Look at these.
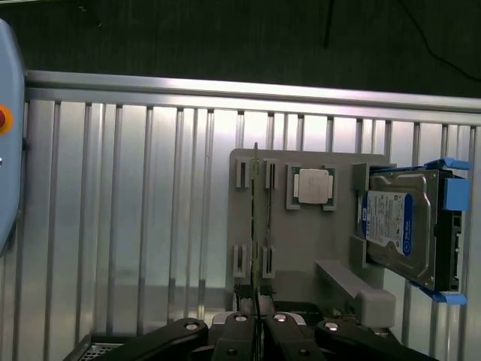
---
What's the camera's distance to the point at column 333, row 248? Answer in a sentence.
It's roughly 38.8 centimetres from the lens.
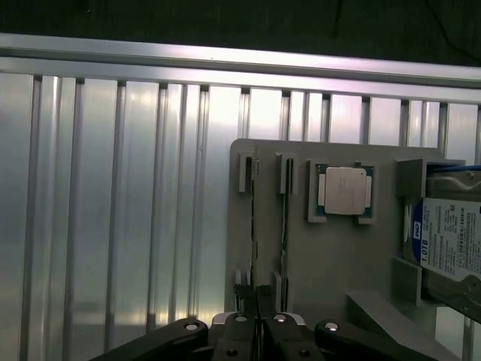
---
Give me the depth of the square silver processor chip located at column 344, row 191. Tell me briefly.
Depth: 26.9 centimetres.
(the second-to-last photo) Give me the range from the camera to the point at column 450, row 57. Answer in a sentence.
I'd estimate 130.3 centimetres.
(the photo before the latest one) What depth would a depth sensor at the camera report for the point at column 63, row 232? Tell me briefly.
Estimated at 38.3 centimetres.
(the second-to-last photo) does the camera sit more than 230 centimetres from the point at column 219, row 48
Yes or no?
No.
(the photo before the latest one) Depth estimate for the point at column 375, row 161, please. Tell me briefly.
Estimated at 39.0 centimetres.
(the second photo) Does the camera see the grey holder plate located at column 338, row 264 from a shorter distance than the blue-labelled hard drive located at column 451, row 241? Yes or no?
No.
